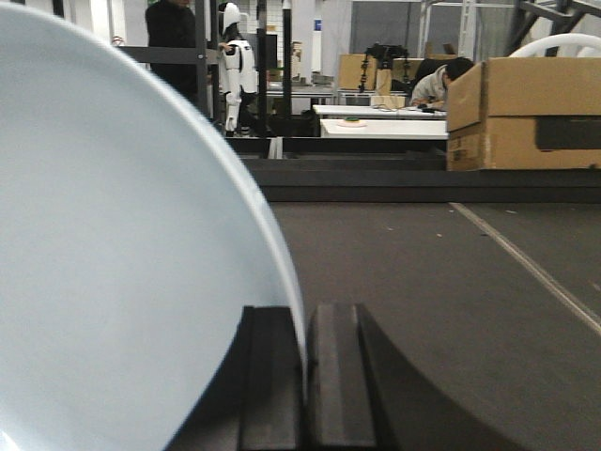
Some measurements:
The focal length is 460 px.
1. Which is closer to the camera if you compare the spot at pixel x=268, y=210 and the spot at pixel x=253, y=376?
spot at pixel x=253, y=376
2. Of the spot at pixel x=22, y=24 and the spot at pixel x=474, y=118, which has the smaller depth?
spot at pixel x=22, y=24
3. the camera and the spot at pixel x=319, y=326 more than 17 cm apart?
No.
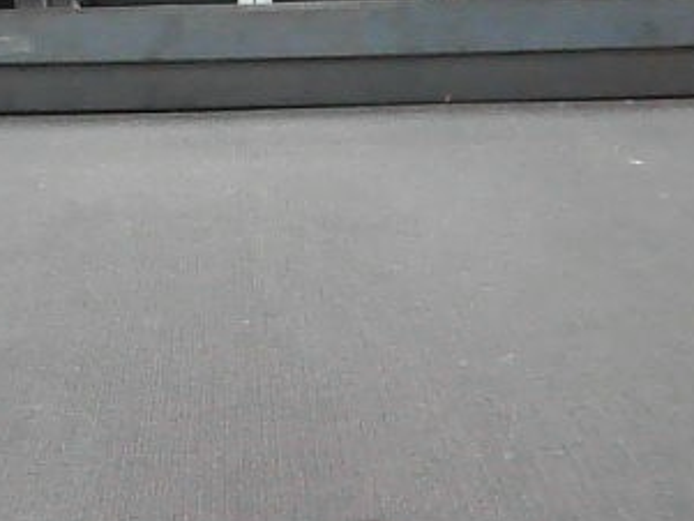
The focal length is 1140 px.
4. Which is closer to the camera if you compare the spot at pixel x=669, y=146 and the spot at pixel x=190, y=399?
spot at pixel x=190, y=399
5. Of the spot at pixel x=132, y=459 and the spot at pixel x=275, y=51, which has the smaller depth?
spot at pixel x=132, y=459
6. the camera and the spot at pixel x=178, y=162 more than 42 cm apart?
Yes.
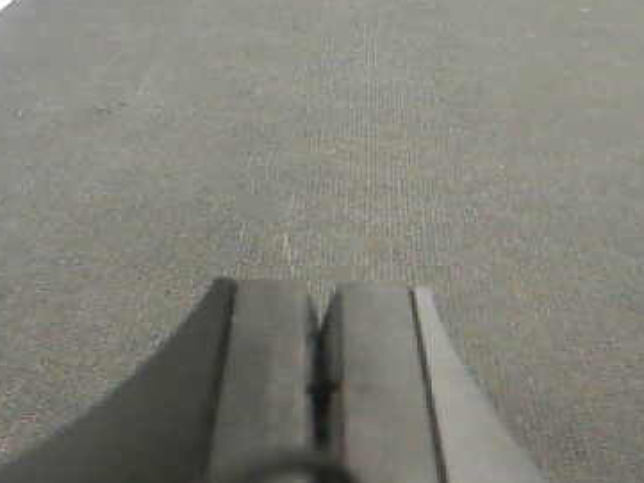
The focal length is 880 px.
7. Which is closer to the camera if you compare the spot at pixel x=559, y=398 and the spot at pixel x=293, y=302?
spot at pixel x=293, y=302
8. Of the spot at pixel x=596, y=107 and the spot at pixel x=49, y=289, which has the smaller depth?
spot at pixel x=49, y=289
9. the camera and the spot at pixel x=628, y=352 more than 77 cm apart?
No.
